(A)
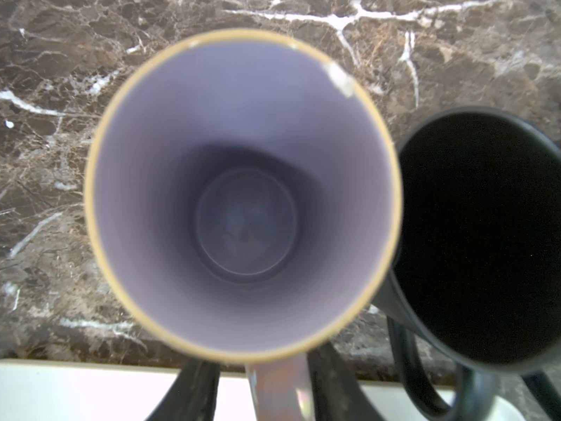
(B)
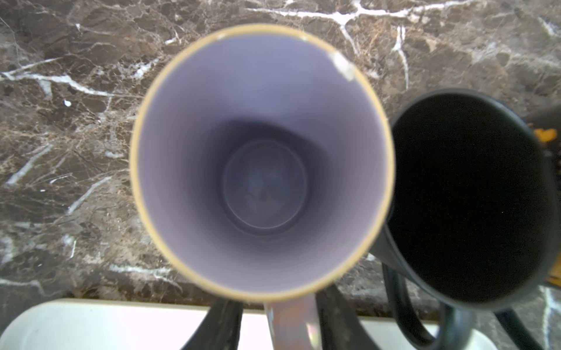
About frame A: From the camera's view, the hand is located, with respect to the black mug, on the left.
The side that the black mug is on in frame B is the right.
